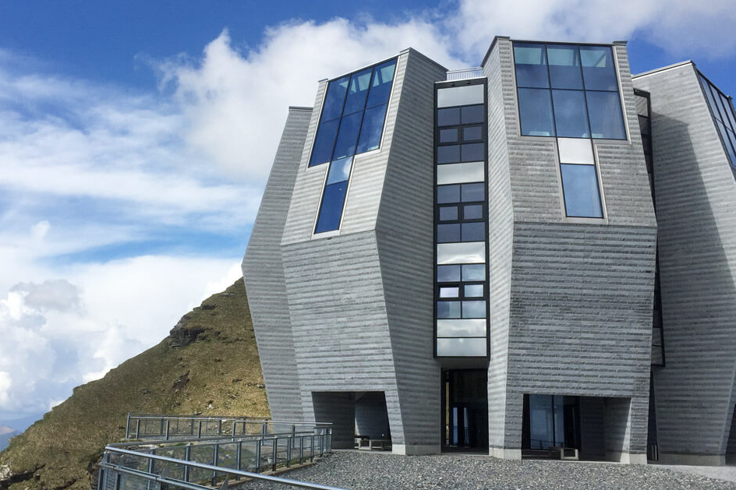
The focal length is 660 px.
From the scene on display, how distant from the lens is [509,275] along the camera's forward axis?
913 inches

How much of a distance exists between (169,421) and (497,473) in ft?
47.1

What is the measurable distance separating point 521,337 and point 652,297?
15.9 ft

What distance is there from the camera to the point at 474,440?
30.4 meters

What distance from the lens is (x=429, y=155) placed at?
91.6ft

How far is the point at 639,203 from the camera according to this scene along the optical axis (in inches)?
926

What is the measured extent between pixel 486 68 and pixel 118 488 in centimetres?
2435

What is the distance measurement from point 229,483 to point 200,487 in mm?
886

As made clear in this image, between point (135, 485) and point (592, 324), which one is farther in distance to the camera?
point (592, 324)

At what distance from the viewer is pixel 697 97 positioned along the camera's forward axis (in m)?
27.5

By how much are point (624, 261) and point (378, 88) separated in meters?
12.2

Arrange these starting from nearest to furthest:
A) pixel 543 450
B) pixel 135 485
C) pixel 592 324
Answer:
pixel 135 485, pixel 592 324, pixel 543 450

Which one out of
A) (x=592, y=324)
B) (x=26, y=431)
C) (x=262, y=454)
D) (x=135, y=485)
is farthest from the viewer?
(x=26, y=431)

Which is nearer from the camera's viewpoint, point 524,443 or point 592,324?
point 592,324

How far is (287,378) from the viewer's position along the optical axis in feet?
95.8

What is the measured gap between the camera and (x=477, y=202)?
2715cm

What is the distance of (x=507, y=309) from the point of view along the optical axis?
23295 mm

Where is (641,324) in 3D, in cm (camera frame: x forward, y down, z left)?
(2305, 277, -947)

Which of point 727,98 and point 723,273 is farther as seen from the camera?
point 727,98

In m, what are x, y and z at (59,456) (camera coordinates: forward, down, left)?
(47.71, 15.81, 22.99)

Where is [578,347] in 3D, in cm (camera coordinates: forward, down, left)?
(2298, 358, -729)

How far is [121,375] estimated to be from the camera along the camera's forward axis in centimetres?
6349

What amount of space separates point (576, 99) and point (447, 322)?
996 centimetres
